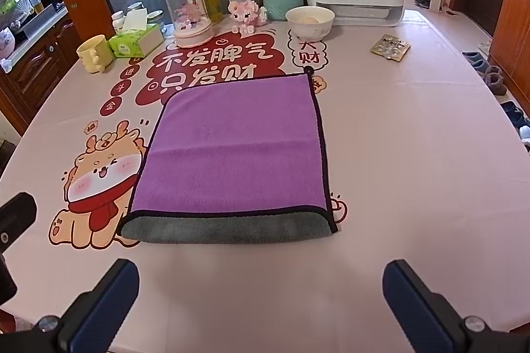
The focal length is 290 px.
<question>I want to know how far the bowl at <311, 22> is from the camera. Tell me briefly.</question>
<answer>It's 612 mm away.</answer>
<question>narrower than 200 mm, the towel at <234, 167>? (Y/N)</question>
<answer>N.</answer>
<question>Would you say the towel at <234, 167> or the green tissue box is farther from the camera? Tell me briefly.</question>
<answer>The green tissue box, it's more distant.</answer>
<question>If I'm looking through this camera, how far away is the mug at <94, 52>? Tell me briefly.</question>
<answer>633 mm from the camera.</answer>
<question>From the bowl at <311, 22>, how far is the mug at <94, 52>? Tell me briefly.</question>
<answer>I get 565 mm.</answer>
